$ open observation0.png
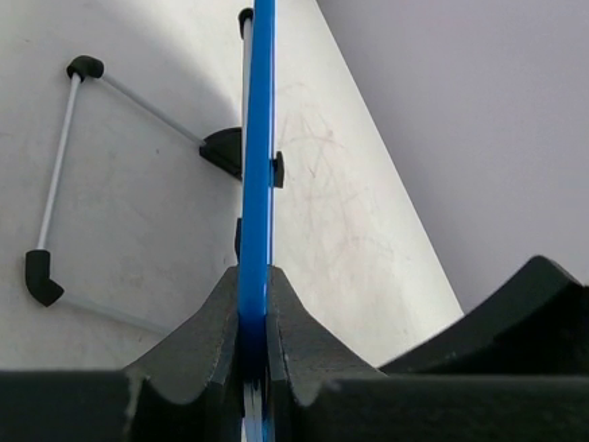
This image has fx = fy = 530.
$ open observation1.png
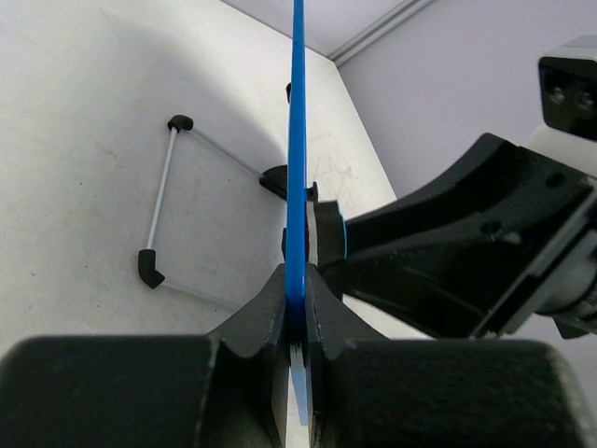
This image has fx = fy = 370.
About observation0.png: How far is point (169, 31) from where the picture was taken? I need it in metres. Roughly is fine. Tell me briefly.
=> It's roughly 0.41m from the lens.
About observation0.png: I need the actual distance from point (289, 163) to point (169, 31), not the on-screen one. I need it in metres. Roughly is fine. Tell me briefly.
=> It's about 0.16m.
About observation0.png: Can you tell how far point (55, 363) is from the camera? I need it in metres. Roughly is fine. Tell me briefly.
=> It's 0.22m away.
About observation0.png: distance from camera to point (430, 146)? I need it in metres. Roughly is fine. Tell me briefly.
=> Estimated at 0.81m.
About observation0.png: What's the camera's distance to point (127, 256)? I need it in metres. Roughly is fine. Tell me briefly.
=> It's about 0.28m away.
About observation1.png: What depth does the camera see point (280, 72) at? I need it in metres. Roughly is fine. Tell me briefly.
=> Its depth is about 0.54m.
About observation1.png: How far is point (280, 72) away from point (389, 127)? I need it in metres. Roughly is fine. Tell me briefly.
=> About 0.35m.
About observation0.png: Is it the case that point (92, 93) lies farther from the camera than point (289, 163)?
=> No
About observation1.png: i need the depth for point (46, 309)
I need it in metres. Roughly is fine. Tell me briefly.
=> About 0.18m.
